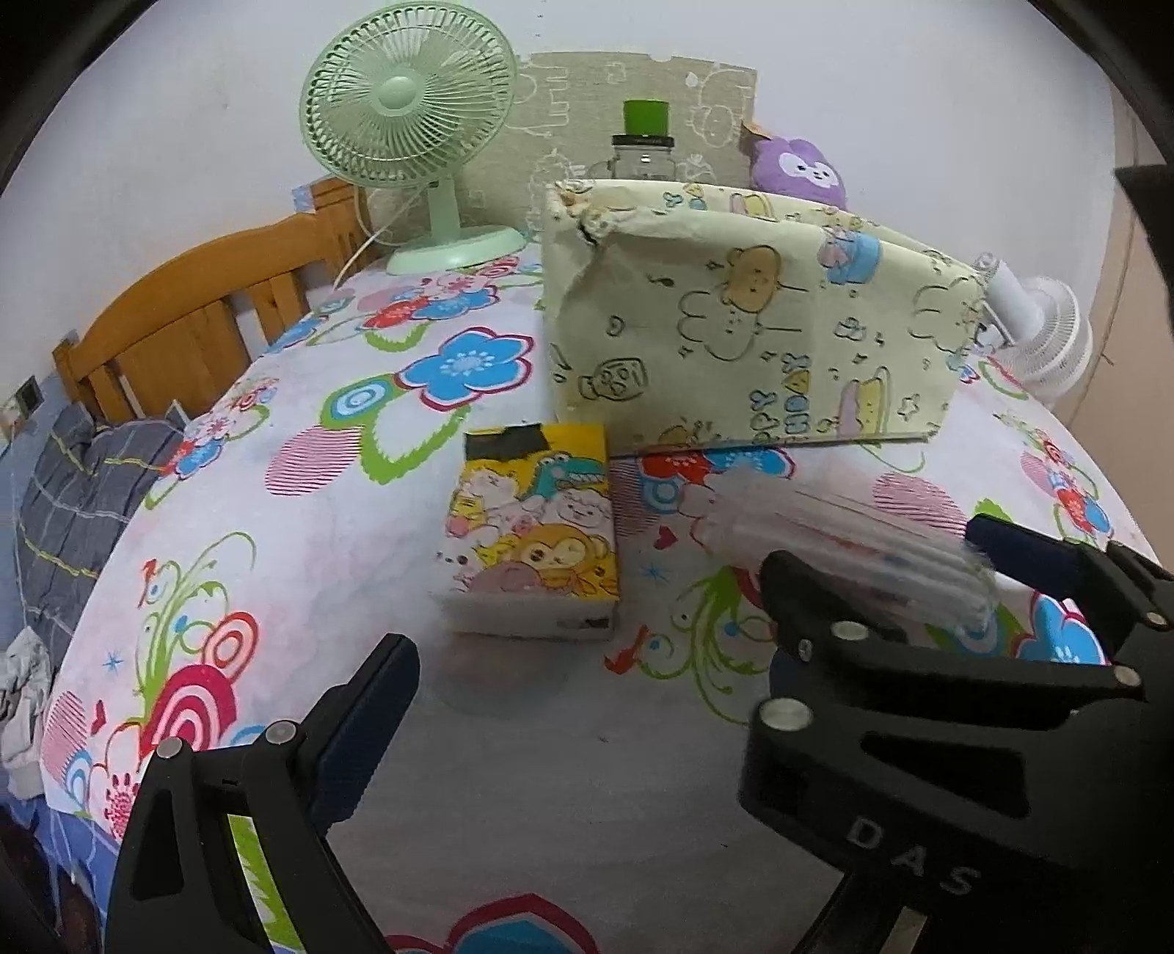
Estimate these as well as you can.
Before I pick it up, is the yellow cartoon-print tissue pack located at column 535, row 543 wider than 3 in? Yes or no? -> no
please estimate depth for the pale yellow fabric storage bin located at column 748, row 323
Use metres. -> 0.139 m
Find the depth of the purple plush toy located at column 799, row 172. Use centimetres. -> 41.4 cm
